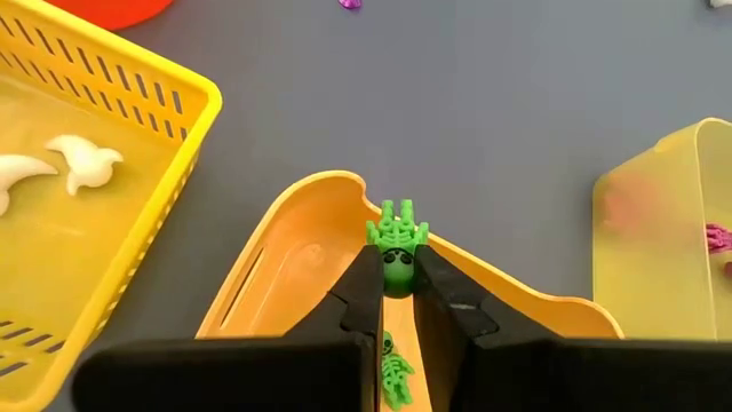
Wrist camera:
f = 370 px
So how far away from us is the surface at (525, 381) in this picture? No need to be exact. 2 inches
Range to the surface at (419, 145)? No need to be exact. 8 inches
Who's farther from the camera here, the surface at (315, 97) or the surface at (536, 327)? the surface at (315, 97)
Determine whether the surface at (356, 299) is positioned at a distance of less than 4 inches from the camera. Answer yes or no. yes
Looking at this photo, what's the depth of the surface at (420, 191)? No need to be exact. 8 inches
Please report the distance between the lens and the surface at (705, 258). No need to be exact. 6 inches
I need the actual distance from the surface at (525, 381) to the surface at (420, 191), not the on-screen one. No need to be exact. 6 inches
